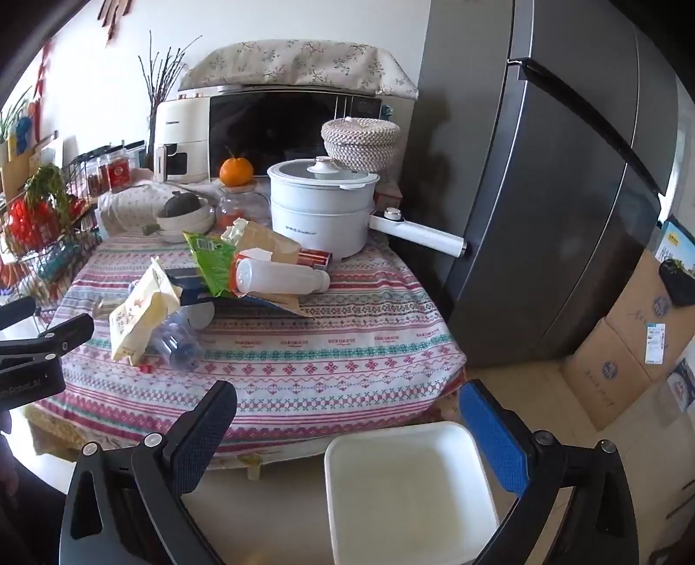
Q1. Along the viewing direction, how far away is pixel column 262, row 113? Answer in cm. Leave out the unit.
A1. 50.6

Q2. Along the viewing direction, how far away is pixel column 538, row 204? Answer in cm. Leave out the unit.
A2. 39.9

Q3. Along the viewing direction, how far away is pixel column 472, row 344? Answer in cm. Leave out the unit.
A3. 64.7

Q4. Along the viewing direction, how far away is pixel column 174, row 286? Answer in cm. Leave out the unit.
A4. 29.3

